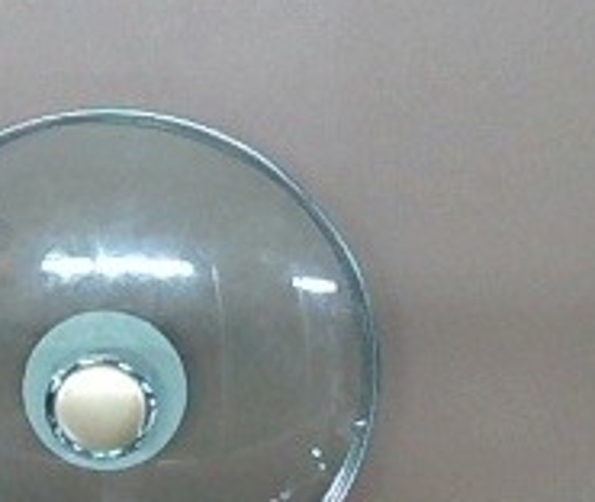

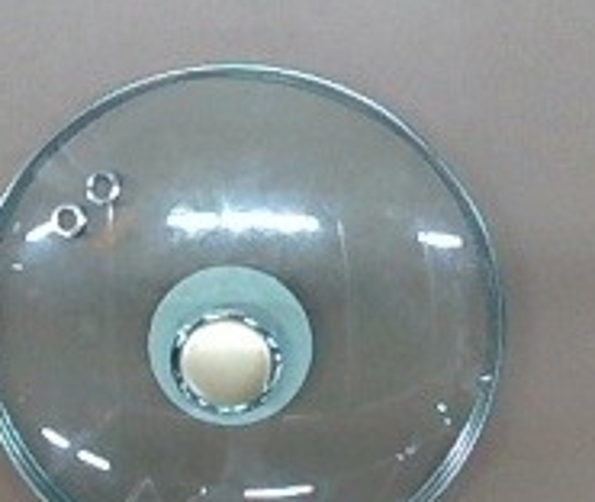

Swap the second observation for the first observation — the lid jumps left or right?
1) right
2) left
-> 2)
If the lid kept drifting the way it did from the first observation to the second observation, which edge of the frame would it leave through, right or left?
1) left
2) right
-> 2)
